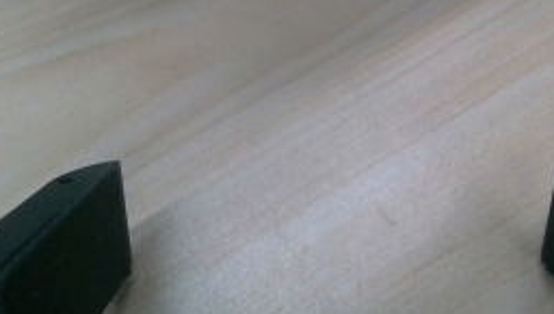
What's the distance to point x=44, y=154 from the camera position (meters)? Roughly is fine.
Around 0.14 m.

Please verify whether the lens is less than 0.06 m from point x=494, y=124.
No.

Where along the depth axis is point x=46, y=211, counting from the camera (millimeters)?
Around 73 mm.

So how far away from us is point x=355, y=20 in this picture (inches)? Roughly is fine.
Around 6 in.

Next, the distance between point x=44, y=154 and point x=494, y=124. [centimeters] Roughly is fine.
Around 13 cm.

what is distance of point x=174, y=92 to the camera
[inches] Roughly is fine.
Around 6 in.

